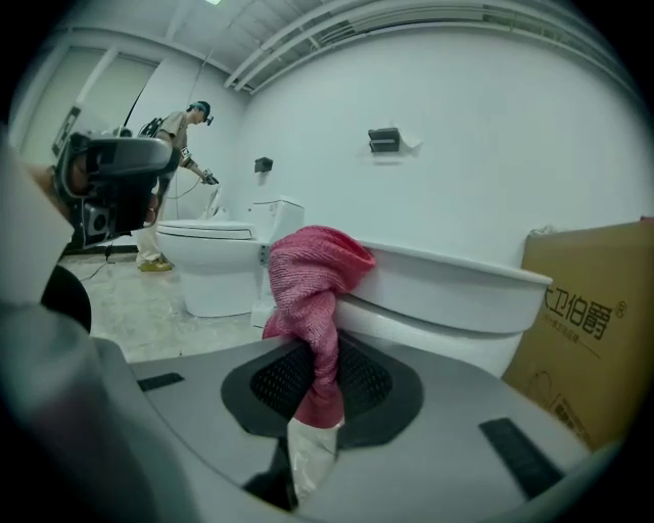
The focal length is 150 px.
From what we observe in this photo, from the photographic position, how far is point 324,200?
3.280 ft

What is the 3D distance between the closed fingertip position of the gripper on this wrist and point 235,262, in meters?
0.681

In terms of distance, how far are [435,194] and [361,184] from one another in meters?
0.416

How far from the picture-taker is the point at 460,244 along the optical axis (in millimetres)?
599

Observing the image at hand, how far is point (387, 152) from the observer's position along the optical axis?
0.749m

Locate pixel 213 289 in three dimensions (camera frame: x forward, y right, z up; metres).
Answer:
(0.621, -0.538, -0.144)

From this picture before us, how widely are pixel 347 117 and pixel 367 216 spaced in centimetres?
74.1

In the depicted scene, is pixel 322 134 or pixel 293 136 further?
pixel 293 136

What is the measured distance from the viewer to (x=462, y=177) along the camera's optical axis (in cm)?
56.0

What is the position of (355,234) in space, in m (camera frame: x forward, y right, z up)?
(0.899, 0.159, 0.144)

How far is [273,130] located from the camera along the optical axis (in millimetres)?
1272

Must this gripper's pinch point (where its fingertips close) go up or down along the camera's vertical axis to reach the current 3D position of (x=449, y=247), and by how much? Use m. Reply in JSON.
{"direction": "up", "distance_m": 0.106}

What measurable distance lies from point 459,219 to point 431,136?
473 millimetres

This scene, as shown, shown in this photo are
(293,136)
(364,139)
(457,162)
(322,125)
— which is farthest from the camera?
(293,136)

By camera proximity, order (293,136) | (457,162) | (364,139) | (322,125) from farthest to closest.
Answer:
(293,136), (322,125), (364,139), (457,162)

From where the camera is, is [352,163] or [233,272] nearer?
[233,272]

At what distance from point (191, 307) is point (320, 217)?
2.979 feet

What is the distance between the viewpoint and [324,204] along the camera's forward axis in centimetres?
100.2

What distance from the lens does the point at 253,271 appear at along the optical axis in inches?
29.50

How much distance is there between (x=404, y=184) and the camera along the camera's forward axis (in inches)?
28.47

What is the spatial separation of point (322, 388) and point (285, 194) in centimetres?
132.2

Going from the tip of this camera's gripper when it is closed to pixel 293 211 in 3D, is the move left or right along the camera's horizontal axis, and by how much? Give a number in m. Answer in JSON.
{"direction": "left", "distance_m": 0.177}

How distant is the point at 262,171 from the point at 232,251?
1.086 m

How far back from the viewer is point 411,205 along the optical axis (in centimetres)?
71.6

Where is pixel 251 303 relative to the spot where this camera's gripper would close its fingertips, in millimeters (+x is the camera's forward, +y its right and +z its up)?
(653, -399, -188)

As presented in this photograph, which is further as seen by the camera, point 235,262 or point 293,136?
point 293,136

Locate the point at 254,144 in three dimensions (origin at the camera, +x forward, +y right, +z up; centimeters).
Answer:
(145.4, -84.6, 132.4)
